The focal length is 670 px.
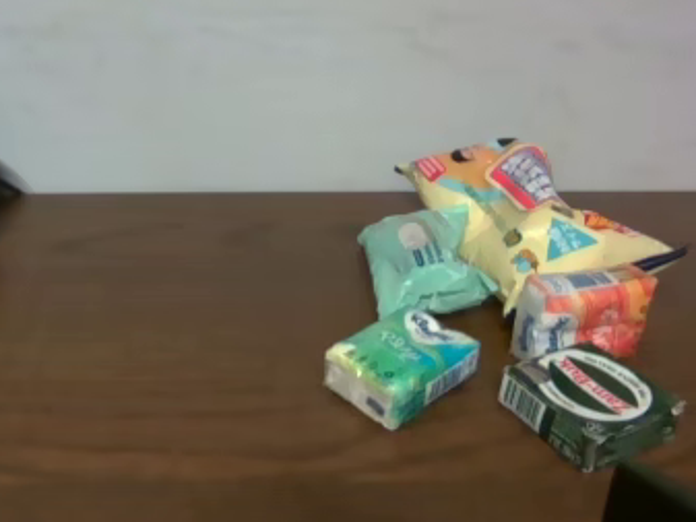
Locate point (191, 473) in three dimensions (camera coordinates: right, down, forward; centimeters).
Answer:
(-7.6, 10.2, 31.0)

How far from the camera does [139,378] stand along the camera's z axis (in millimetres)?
369

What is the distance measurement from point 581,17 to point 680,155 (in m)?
0.170

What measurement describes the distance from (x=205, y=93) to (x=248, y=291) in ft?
0.661

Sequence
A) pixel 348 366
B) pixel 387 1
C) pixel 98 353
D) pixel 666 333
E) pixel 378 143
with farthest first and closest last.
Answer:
1. pixel 378 143
2. pixel 387 1
3. pixel 666 333
4. pixel 98 353
5. pixel 348 366

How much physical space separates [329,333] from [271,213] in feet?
0.599

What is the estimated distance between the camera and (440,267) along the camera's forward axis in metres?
0.439

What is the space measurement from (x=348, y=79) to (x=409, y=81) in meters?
0.053

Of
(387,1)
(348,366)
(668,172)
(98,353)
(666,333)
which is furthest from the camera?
(668,172)

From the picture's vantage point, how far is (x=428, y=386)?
352mm

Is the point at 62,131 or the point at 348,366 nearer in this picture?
the point at 348,366

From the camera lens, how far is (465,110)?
611mm

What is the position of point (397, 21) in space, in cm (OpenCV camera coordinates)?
(3.7, -19.3, 56.5)

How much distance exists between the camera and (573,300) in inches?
15.38

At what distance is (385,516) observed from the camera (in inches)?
11.89

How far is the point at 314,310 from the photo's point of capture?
45.0cm

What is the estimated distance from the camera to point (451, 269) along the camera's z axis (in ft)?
1.437

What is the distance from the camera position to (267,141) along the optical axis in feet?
1.953

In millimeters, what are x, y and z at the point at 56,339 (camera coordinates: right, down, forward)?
(-181, 48, 393)

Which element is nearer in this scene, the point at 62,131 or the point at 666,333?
the point at 666,333

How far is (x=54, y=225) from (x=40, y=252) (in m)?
0.047

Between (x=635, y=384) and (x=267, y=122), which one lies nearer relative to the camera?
(x=635, y=384)

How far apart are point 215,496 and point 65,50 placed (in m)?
0.404
